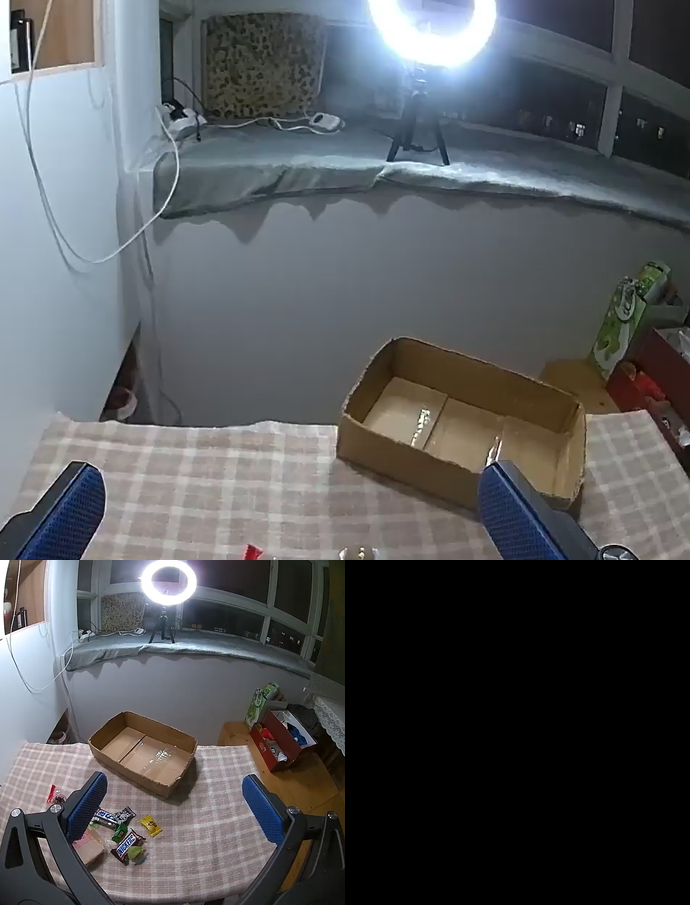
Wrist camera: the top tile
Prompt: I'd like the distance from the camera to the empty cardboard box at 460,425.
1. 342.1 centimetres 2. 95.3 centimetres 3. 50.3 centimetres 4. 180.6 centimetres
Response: 3. 50.3 centimetres

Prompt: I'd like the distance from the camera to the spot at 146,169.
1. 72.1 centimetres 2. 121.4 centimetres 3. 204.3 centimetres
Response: 1. 72.1 centimetres

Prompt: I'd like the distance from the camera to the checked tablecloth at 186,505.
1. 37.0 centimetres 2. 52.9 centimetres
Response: 1. 37.0 centimetres

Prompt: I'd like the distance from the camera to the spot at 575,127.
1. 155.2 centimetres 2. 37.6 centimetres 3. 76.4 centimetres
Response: 1. 155.2 centimetres

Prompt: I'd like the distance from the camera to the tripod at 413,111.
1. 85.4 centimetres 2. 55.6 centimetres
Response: 1. 85.4 centimetres

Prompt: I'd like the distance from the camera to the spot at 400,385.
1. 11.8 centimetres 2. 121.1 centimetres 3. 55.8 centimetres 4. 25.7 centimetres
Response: 3. 55.8 centimetres

